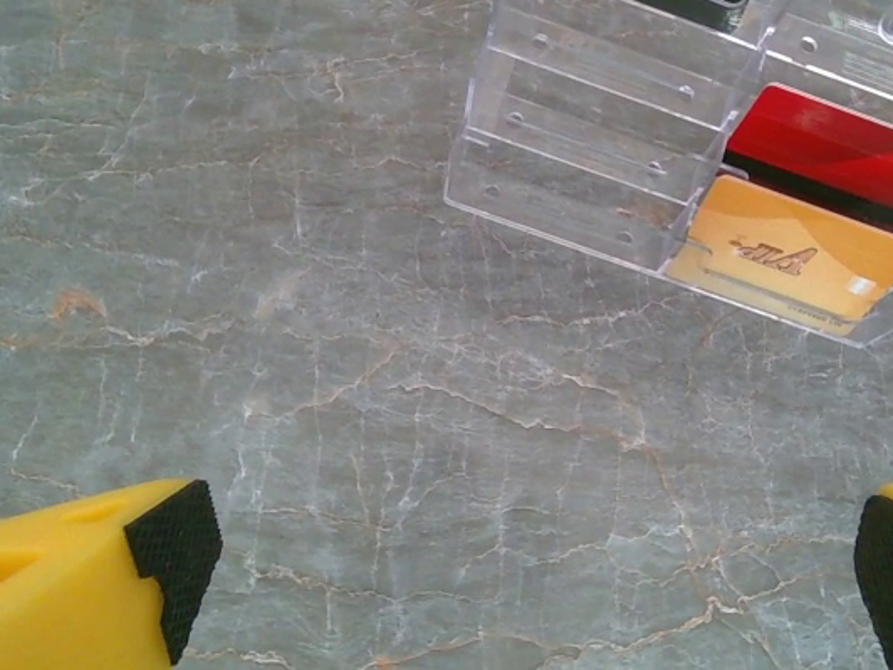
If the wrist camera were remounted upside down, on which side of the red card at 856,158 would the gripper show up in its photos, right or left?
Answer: Right
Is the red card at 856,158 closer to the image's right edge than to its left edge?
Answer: Yes
